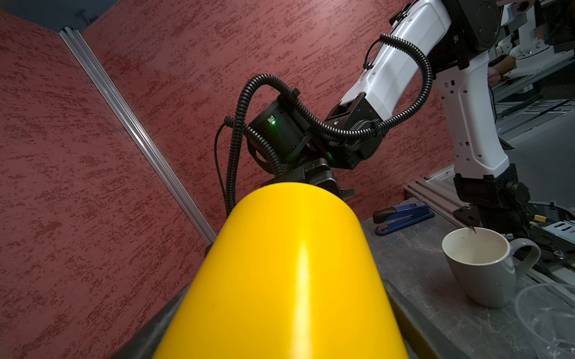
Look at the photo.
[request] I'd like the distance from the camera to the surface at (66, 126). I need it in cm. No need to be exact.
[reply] 49 centimetres
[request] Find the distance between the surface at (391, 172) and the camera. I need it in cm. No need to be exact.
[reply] 72 centimetres
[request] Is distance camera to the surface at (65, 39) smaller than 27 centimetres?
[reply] No
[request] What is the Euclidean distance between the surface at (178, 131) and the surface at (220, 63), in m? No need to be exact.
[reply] 0.26 metres
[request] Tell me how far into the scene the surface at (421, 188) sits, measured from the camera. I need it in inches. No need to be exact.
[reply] 27 inches
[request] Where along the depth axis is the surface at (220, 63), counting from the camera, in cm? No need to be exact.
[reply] 64 centimetres
